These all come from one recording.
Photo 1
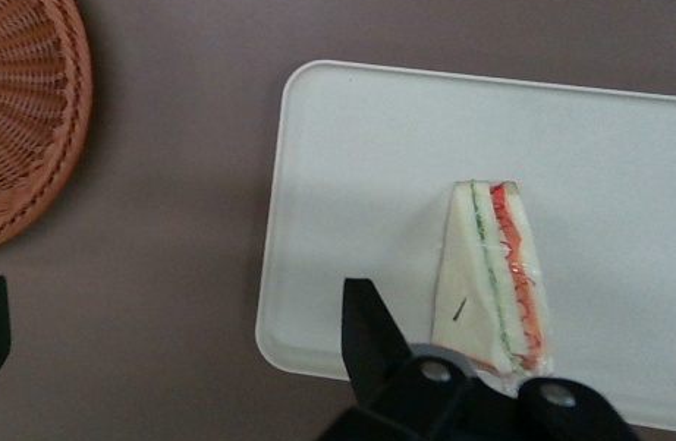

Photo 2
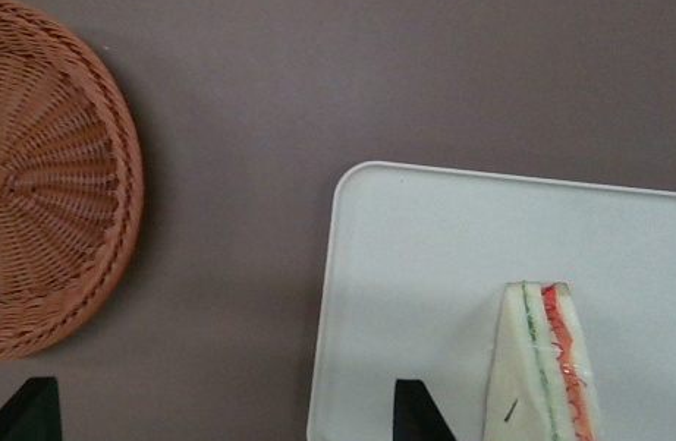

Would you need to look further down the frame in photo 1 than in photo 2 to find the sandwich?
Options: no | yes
no

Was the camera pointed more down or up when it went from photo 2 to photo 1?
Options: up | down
down

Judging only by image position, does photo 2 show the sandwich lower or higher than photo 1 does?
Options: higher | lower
lower

